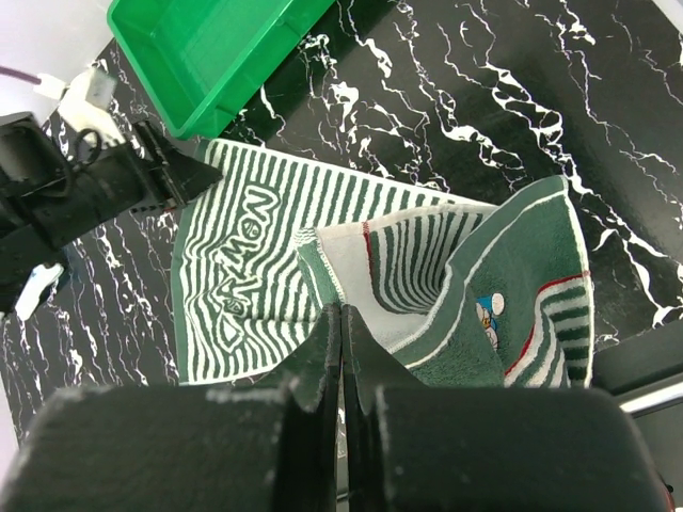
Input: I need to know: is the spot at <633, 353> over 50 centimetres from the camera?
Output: No.
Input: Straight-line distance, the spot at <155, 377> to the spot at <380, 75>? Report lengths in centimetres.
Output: Straight line: 50.4 centimetres.
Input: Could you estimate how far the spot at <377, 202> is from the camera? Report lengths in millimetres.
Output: It's 443 millimetres away.
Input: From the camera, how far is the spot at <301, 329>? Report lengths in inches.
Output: About 19.1 inches.
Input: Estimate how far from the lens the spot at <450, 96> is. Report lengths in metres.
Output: It's 0.410 metres away.
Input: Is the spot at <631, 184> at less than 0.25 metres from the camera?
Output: No.
